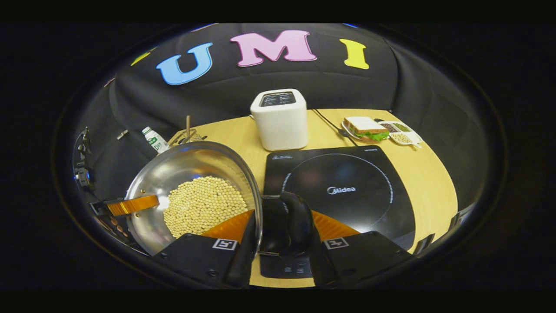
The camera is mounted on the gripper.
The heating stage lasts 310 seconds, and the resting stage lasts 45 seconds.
[request] What is the depth value of the black induction cooktop seen at column 347, row 191?
[reply] Around 19.9 cm
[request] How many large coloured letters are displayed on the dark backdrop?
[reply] Three letters
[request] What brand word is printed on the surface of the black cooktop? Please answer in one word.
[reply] Midea
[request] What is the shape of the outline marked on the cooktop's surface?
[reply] A circle
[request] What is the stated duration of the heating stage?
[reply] 310 seconds
[request] If I drew a straight line from pixel column 333, row 165 to the black induction cooktop seen at column 347, row 191, how long would it be?
[reply] Around 7.1 cm
